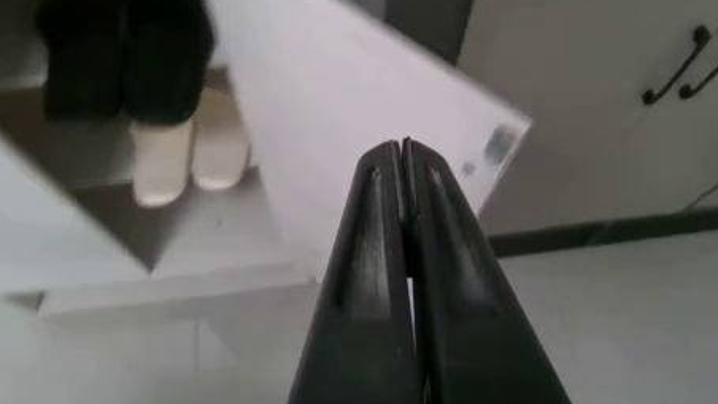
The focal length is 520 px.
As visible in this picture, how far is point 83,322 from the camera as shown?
3.572 feet

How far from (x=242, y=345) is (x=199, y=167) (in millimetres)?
461

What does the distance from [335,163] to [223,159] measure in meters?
0.34

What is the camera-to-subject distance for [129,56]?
56.1 centimetres

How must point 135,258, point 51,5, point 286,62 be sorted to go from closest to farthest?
point 286,62 → point 51,5 → point 135,258

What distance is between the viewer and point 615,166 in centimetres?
79.5

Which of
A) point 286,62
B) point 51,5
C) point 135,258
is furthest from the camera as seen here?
point 135,258

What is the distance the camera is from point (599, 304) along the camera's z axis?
43.94 inches

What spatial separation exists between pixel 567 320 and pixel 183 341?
0.80m

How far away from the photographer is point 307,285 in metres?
1.12

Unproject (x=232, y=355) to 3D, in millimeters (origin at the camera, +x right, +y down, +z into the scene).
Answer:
(-258, 312, 1071)

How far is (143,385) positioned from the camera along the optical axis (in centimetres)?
104.7

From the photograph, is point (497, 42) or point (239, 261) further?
point (239, 261)

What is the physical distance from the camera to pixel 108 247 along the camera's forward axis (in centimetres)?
82.0

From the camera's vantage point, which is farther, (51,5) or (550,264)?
(550,264)

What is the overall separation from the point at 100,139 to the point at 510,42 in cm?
61.9

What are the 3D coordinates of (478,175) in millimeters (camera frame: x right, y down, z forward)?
(78, -18, 341)

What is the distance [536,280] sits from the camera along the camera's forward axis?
1.13 meters

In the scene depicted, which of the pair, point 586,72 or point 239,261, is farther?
point 239,261

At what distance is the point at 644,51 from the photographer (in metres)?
0.55

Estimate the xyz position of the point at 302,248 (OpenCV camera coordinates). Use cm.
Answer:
(-9.0, 7.3, 83.0)

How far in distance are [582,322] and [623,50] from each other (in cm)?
72.3

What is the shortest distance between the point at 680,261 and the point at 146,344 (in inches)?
45.93
